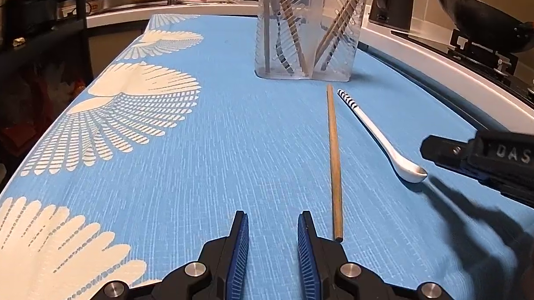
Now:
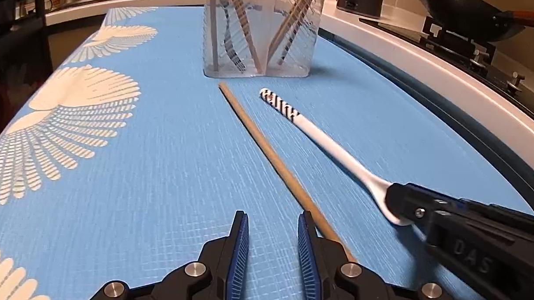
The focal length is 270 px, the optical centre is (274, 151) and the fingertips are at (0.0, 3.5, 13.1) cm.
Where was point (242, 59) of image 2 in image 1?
[290, 63]
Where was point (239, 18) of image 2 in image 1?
[289, 26]
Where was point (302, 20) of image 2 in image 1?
[345, 30]
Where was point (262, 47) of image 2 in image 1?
[309, 54]
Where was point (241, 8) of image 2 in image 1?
[291, 18]
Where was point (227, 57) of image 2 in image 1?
[278, 61]
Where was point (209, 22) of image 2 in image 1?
[263, 29]
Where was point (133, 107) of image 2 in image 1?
[196, 98]
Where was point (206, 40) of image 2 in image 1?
[259, 45]
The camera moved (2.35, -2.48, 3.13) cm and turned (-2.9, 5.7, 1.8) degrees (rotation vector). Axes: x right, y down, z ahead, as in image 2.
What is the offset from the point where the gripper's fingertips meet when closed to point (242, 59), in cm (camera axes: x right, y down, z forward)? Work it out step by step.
In image 1: (290, 63)
Lens distortion: too large to triangulate
Estimated depth ≈ 31.1 cm
Right of the camera ≈ -3.9 cm
Down from the camera ≈ -11.1 cm
Offset = (right, down, depth) − fingertips = (-3.9, -11.1, 31.1) − (0.0, 3.5, 13.1) = (-3.9, -14.6, 18.0) cm
Is that point where the fingertips would close? no
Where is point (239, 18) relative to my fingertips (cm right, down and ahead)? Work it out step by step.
In image 1: (289, 26)
Lens distortion: too large to triangulate
Estimated depth ≈ 27.9 cm
Right of the camera ≈ -4.0 cm
Down from the camera ≈ -15.2 cm
Offset = (right, down, depth) − fingertips = (-4.0, -15.2, 27.9) − (0.0, 3.5, 13.1) = (-4.0, -18.7, 14.8) cm
Is that point where the fingertips would close? no
